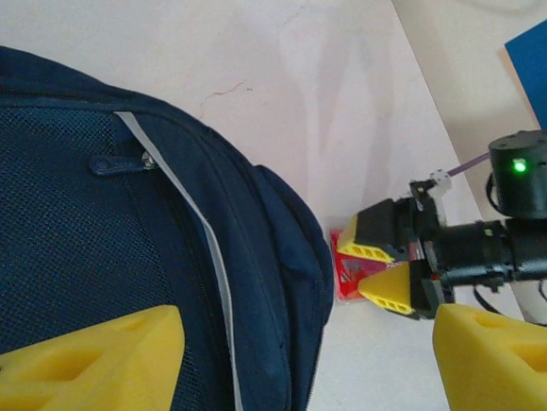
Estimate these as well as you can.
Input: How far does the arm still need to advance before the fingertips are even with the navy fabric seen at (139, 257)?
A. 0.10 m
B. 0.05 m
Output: A.
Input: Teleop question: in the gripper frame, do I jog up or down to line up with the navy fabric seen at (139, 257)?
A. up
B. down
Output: B.
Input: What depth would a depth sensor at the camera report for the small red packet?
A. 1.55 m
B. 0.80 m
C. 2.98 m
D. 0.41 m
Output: D.
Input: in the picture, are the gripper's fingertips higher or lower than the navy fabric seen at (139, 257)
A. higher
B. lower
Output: B.
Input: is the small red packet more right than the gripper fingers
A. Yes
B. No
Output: A.
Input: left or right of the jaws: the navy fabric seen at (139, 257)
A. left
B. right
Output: A.
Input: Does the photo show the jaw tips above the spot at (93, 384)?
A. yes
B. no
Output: A.
